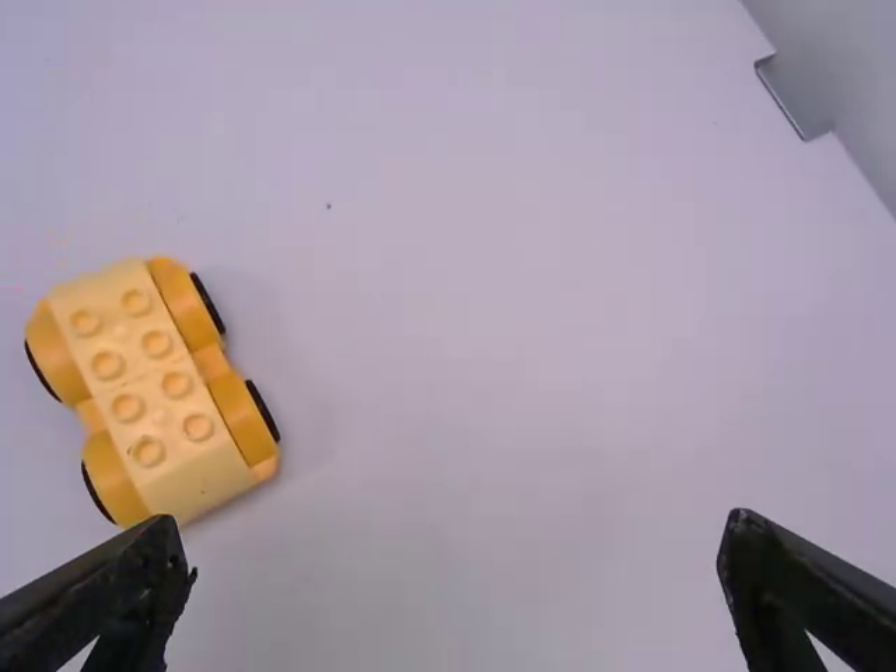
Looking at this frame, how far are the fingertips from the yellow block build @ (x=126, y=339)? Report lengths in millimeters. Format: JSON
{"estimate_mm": 140}
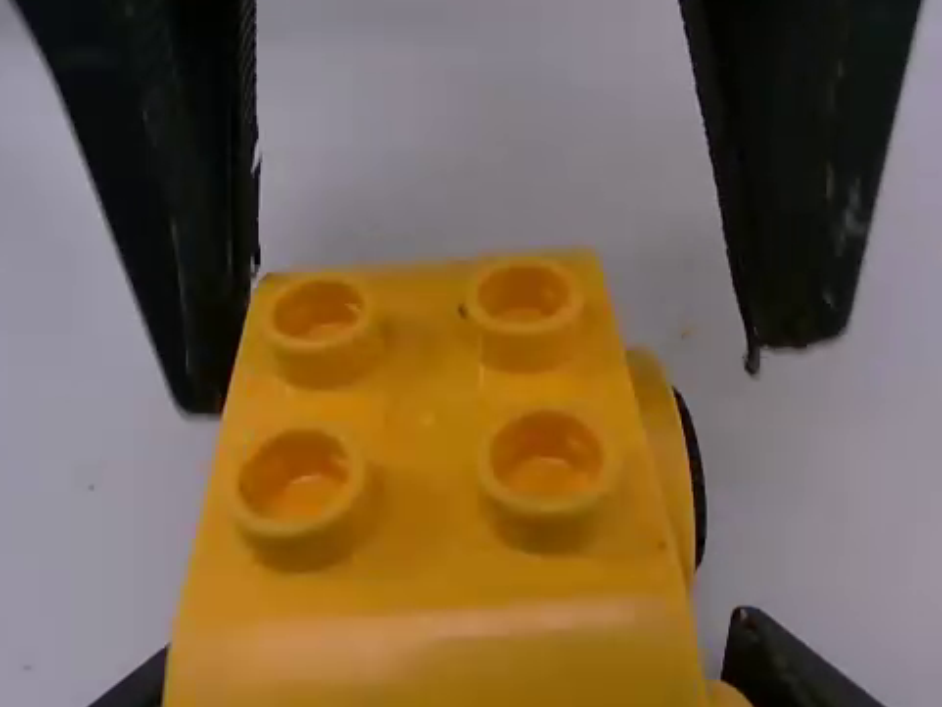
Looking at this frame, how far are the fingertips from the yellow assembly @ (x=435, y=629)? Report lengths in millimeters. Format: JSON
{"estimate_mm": 39}
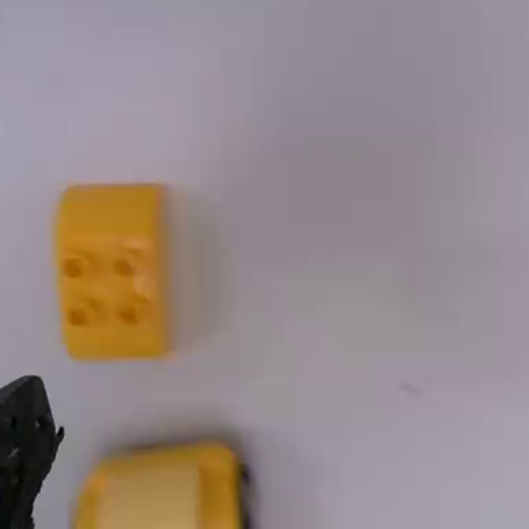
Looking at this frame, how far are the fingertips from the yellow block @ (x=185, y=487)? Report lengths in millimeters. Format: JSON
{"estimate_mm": 105}
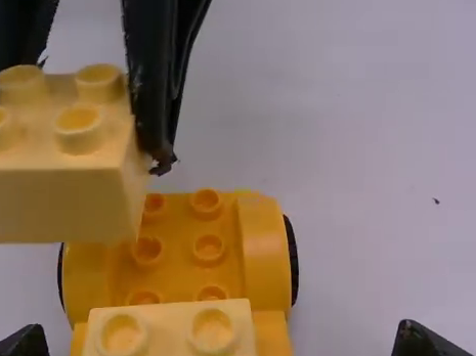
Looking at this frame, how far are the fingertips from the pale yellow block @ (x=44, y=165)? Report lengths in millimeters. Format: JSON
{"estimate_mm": 58}
